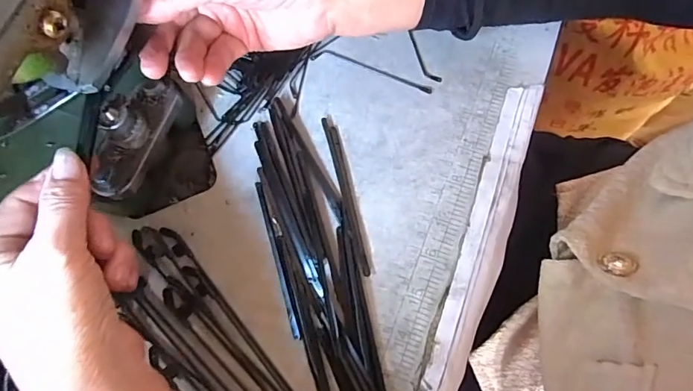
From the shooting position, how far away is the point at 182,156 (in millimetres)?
299

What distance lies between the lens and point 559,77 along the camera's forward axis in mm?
638

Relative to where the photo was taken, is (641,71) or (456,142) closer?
(456,142)

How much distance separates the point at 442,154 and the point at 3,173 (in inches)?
10.79

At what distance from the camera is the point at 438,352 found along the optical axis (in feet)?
0.830

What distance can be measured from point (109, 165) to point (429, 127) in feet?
0.645

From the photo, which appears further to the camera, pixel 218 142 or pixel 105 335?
pixel 218 142

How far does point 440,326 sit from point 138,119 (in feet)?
0.681

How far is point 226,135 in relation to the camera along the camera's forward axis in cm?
30.9

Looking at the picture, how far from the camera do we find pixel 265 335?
0.267m

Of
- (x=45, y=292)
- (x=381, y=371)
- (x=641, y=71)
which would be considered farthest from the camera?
(x=641, y=71)

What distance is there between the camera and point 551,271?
0.858ft

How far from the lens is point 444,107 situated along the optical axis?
307mm

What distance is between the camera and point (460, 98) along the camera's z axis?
12.09 inches

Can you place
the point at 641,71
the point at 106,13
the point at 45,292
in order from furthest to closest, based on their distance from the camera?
the point at 641,71 > the point at 106,13 > the point at 45,292

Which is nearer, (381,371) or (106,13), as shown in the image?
(106,13)

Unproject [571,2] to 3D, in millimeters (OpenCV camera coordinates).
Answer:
(146, -125, 299)

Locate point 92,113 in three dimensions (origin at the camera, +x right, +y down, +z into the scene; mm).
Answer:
(-133, -43, 240)

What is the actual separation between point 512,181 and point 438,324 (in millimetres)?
100

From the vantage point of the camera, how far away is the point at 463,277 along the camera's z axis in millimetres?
267

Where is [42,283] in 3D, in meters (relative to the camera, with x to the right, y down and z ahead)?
(-0.130, 0.038, 0.196)

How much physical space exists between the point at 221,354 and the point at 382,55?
8.63 inches

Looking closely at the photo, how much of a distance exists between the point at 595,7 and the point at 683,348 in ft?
0.723
